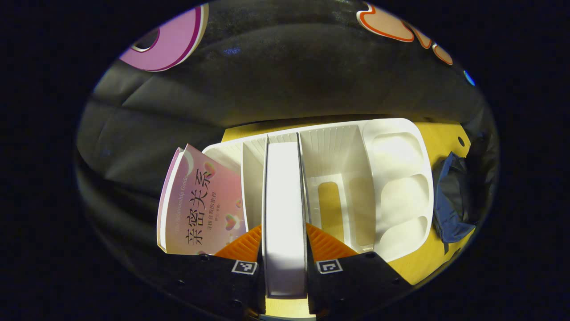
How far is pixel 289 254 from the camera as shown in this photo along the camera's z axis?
0.299 ft

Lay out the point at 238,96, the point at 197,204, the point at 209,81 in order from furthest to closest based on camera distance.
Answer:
the point at 238,96 → the point at 209,81 → the point at 197,204

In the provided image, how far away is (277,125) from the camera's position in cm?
41.7

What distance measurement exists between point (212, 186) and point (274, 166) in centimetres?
10.3

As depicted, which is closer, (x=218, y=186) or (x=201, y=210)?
(x=201, y=210)

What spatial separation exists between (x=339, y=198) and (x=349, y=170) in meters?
0.09

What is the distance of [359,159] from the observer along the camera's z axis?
0.626 feet

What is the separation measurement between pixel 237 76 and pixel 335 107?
217 millimetres

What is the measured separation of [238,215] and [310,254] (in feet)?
0.54

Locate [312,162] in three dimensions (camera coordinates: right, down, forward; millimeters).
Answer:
(53, 0, 263)

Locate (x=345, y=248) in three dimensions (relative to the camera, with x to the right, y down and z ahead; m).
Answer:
(0.047, 0.074, 0.082)

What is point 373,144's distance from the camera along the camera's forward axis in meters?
0.17

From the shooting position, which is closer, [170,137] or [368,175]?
[368,175]

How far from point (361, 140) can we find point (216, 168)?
20.8cm

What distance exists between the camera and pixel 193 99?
0.742 feet

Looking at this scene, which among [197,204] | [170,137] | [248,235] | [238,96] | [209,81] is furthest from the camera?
[170,137]

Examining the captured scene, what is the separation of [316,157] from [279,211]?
0.509 feet

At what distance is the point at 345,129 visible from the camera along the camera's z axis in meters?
0.18

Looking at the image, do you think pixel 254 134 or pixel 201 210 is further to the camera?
pixel 254 134

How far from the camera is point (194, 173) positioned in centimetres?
15.4

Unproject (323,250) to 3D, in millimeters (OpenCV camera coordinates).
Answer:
(29, 74, 85)

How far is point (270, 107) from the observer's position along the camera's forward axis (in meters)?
0.29

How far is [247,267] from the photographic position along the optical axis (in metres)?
0.06
